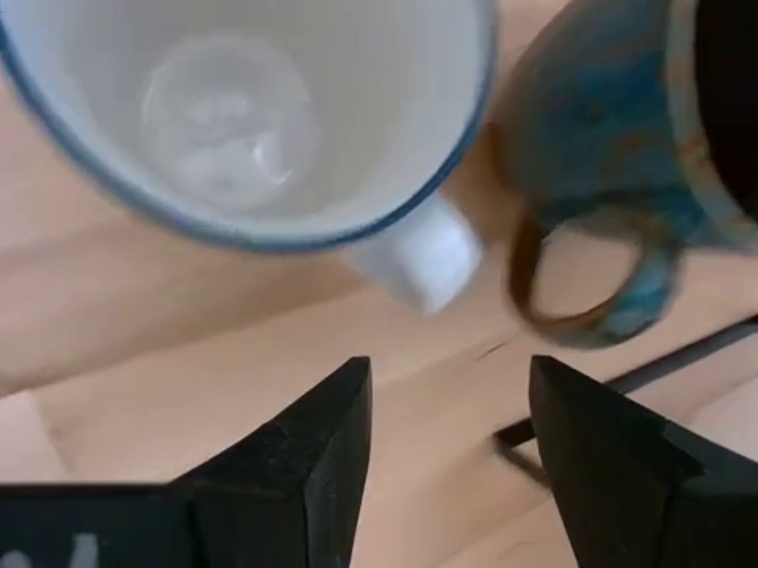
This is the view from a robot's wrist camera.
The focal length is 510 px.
Which gripper side, right or left, should face away from the white mug @ <270, 119> for a sideways push, as the camera sees it?
right
Taking min over x of the image's centre point and the dark mug @ <733, 134>, which would be picked, the centre or the object?
the centre
One person says the dark mug @ <733, 134> is left of the white mug @ <270, 119> in the camera view; another says right. Which word did the correct person use: left or right?
right
